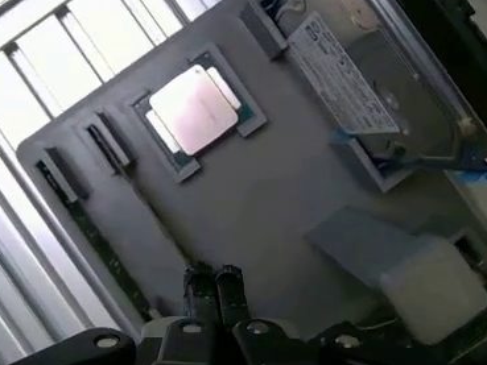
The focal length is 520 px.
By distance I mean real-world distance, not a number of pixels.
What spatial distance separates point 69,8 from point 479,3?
0.254m

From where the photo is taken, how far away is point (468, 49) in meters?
0.170

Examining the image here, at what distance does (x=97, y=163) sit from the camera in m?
0.304

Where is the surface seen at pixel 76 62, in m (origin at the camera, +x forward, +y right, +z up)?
(0.308, -0.104, 0.074)

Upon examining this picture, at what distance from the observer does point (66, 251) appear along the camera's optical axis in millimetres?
316

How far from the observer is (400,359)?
0.106m

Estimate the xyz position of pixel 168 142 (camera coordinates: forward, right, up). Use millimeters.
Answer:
(296, -44, 24)

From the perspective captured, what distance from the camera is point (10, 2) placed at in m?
0.301

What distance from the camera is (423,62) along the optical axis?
0.565 feet

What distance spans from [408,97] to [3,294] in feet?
0.855

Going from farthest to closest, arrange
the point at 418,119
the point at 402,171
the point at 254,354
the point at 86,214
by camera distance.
1. the point at 86,214
2. the point at 402,171
3. the point at 418,119
4. the point at 254,354

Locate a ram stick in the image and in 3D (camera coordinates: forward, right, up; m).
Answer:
(103, 243), at (0.301, -0.082, -0.036)

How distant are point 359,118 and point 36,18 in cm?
20.3

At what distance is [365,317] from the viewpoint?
1.070 feet

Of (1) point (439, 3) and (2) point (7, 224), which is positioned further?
(2) point (7, 224)

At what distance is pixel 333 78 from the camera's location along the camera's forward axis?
0.252 metres

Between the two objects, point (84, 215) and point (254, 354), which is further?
point (84, 215)

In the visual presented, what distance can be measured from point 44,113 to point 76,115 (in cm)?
2.3
